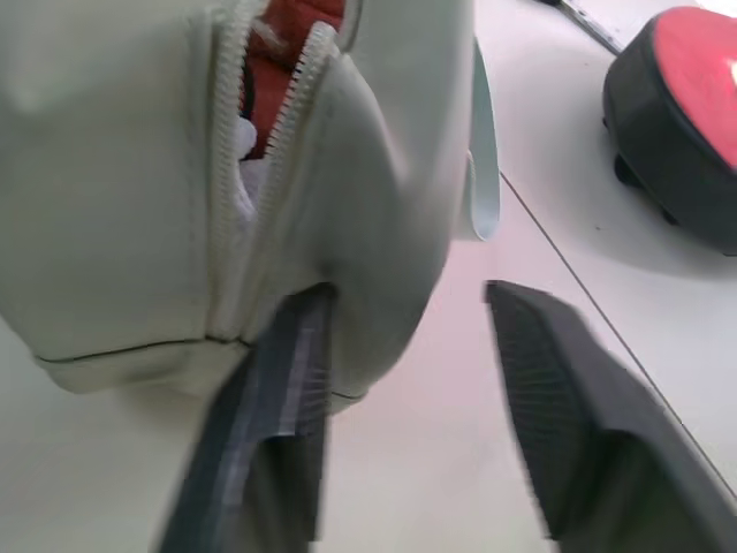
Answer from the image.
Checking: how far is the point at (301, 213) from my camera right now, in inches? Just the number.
3
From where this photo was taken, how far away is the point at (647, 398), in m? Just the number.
0.06
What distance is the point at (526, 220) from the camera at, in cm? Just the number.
28
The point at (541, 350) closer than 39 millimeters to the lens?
No
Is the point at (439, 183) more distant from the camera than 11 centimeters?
No
